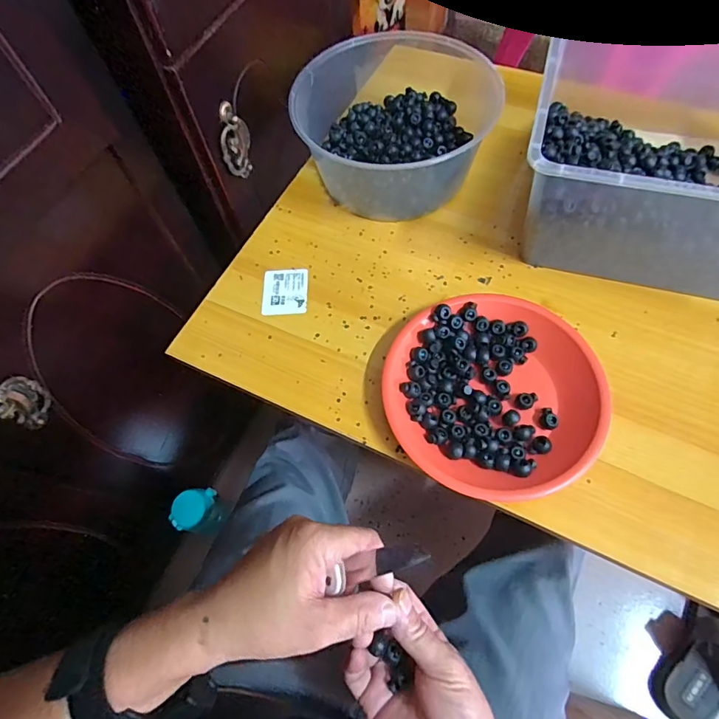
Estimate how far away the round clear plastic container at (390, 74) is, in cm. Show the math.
Edges: (288, 104), (505, 104)
Real size ≈ 26.2 cm
Size in pixels = 505 - 288 = 217 px
Focal length ≈ 440 px
Distance = focal length × real size / size in pixels = 440 × 26.2 / 217 = 53.1 cm
